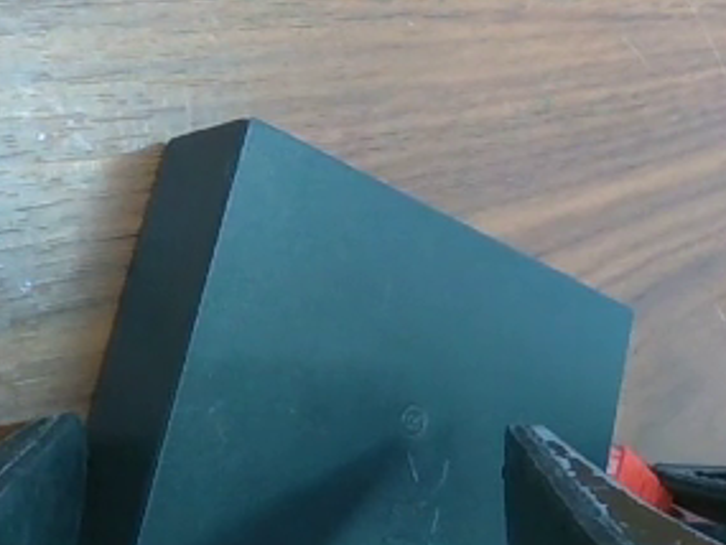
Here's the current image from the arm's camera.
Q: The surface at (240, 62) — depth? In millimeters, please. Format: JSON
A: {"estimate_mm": 175}
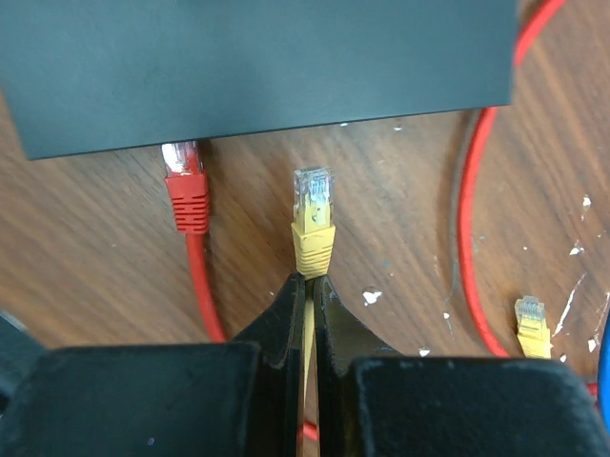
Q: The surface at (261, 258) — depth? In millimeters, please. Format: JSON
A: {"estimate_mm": 160}
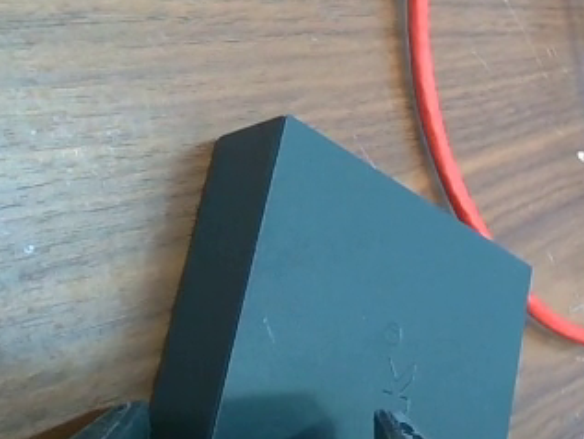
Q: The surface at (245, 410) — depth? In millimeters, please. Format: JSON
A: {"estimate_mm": 134}
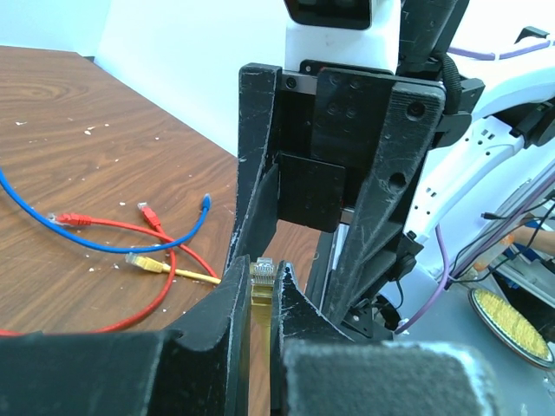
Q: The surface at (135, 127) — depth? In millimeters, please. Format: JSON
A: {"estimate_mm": 644}
